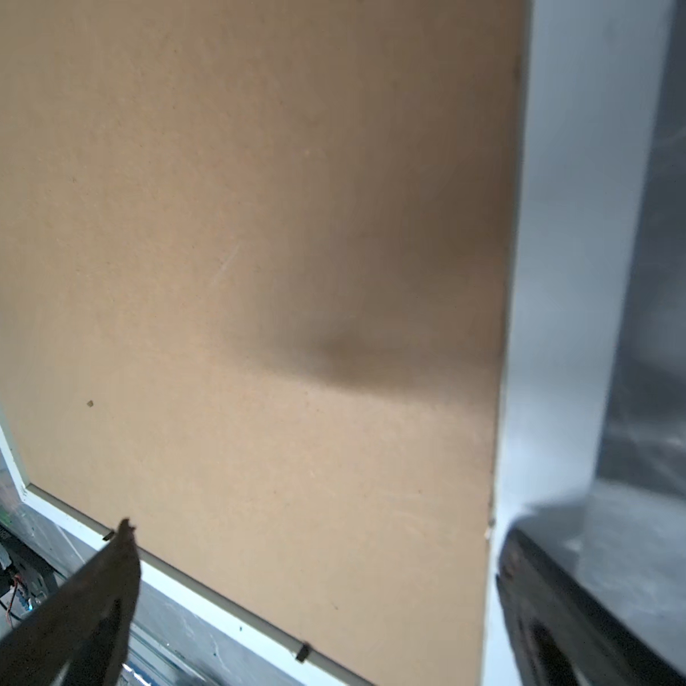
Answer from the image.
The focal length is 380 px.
Q: So is the brown backing board at (214,184) left of the fingers, or right of them? Tell me briefly.
A: Left, that's it.
Q: In the camera's picture, would you move the gripper up or down to point at the brown backing board at (214,184)? Tell me briefly.
A: Up in the wrist-cam view.
